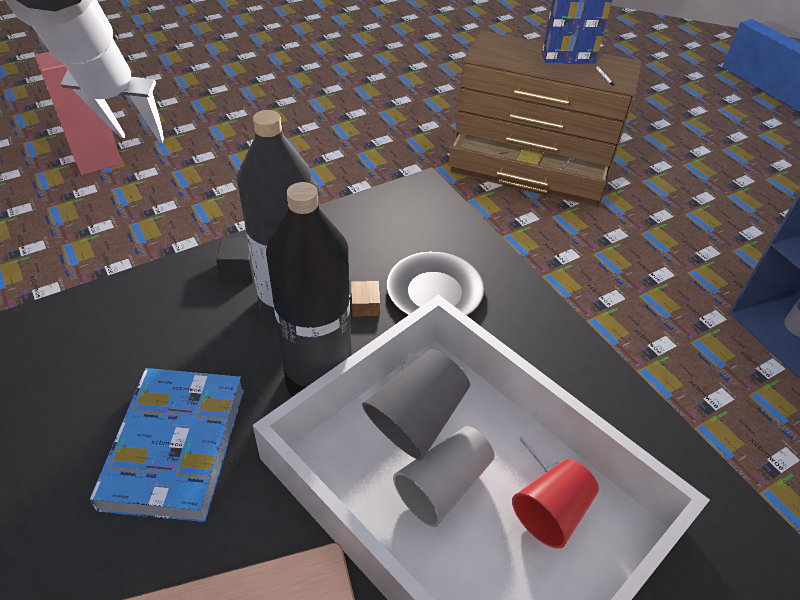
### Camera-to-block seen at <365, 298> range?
Roughly 0.964 m

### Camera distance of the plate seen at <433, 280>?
Roughly 1.026 m

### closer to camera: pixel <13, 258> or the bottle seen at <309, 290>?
The bottle seen at <309, 290>

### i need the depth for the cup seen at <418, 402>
Roughly 0.720 m

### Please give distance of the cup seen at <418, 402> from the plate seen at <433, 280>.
Roughly 0.336 m

